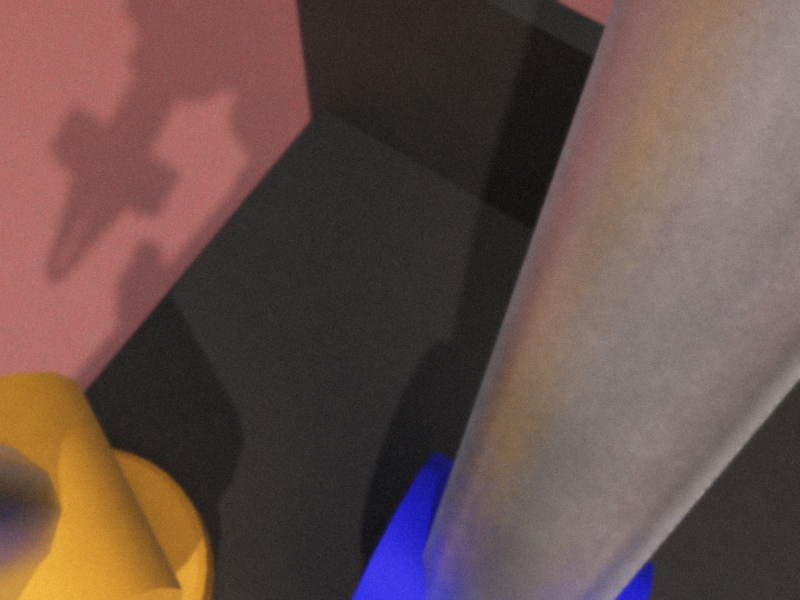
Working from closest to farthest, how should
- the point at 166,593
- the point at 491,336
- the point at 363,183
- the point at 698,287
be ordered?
the point at 698,287
the point at 166,593
the point at 491,336
the point at 363,183

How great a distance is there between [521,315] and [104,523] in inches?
9.92

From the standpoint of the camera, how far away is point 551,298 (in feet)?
0.862

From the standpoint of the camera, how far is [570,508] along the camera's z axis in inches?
12.42

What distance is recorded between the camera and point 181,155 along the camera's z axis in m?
1.803

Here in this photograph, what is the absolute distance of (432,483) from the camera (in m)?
0.482

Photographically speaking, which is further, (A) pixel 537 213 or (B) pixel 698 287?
(A) pixel 537 213

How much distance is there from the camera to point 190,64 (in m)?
1.880

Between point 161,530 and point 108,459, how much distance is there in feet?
0.329

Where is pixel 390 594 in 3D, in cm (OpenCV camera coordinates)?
(-0.4, 13.0, 46.0)

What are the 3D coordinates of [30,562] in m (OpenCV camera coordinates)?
(-0.150, 0.107, 0.424)

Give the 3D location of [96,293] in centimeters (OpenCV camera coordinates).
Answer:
(-49.4, -1.1, 169.7)

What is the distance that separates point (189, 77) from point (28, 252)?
1.388 ft

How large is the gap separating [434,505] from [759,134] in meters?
0.316

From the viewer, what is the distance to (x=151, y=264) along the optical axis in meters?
1.719

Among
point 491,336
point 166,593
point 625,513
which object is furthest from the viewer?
point 491,336

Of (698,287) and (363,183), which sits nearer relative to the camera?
(698,287)

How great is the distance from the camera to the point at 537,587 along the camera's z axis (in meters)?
0.368

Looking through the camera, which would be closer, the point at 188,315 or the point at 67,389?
the point at 67,389

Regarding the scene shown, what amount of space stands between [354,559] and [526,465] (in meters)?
0.316

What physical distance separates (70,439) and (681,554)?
13.86 inches

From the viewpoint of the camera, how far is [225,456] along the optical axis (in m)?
0.630

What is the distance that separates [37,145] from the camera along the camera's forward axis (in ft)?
5.935
